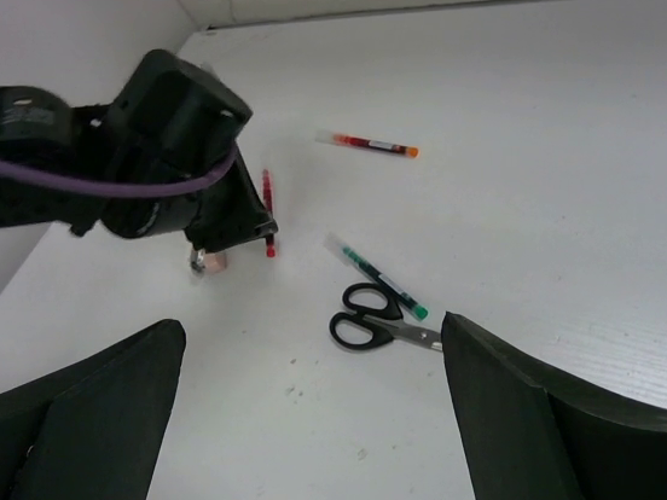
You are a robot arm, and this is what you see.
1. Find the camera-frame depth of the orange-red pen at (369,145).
~54.7 centimetres
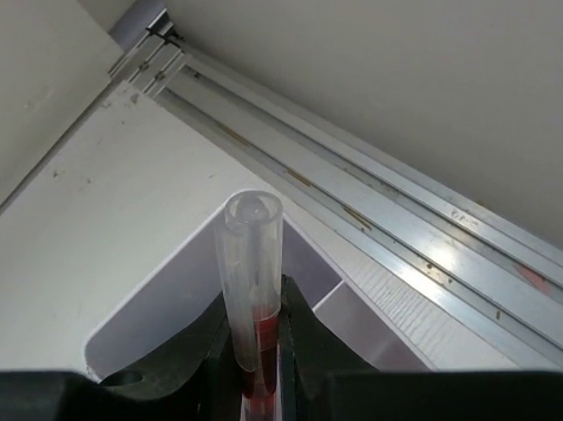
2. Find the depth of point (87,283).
~36.5 centimetres
